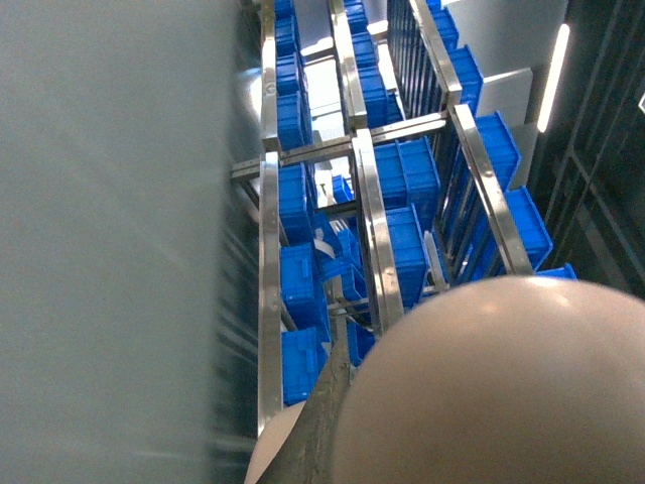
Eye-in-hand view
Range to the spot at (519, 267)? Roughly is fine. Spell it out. One thousand six hundred thirty-three millimetres
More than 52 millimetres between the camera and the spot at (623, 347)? Yes
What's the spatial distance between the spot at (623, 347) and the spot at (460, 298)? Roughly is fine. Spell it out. Twenty-nine millimetres
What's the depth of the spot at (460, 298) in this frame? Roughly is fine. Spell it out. Eighty-five millimetres
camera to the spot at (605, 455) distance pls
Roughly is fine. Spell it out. Sixty-two millimetres
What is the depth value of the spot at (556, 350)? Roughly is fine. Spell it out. Seventy-one millimetres
